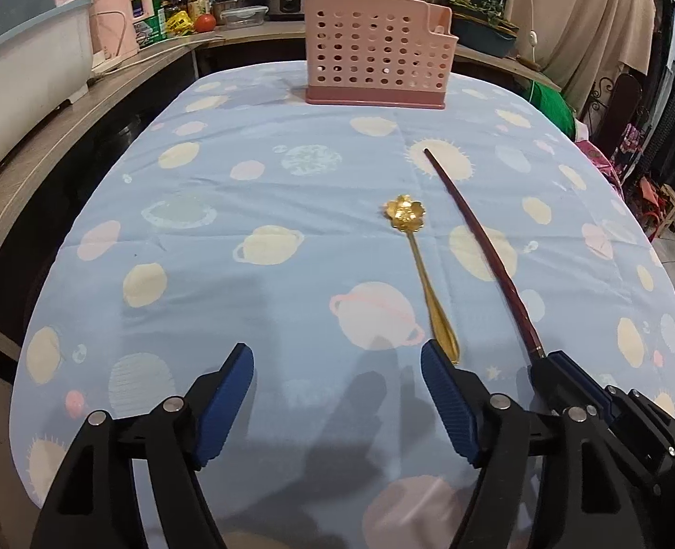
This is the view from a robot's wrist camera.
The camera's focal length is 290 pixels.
Pixel 272,274 to pixel 91,299, how far, in cm? Just the number. -> 13.8
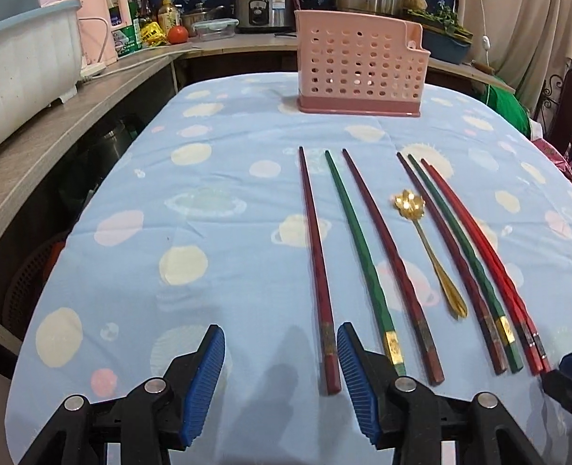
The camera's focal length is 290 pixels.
Pixel 55,103 to pixel 283,299, how far, in cm? Just the number. -> 50.6
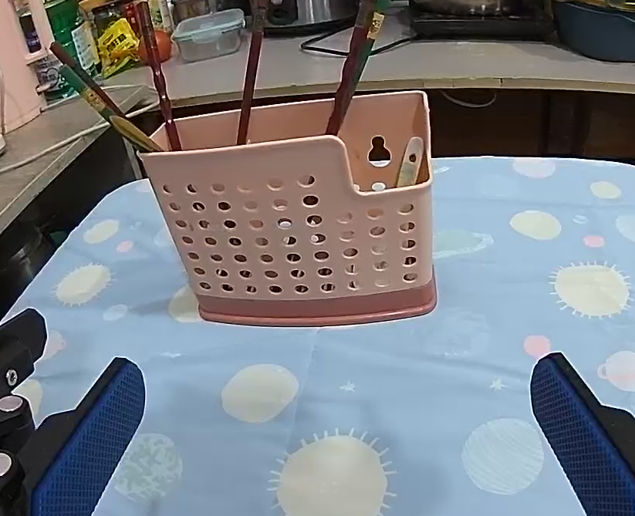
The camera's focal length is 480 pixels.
Pixel 28,387 to pixel 36,190, how far, in cm? Just the number. -> 26.6
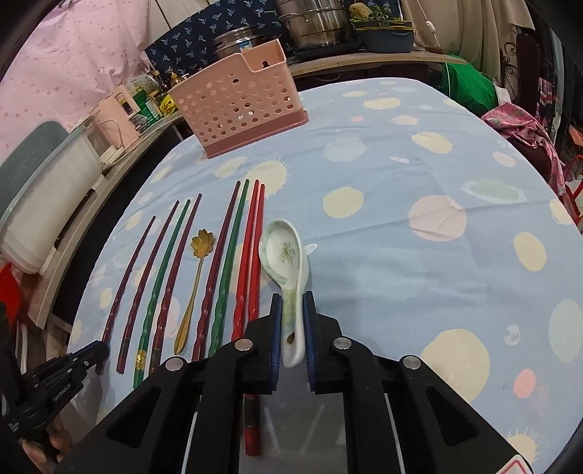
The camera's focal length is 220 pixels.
Pixel 430,277 to pixel 263,56, how far, in cm? Just the number. -> 37.7
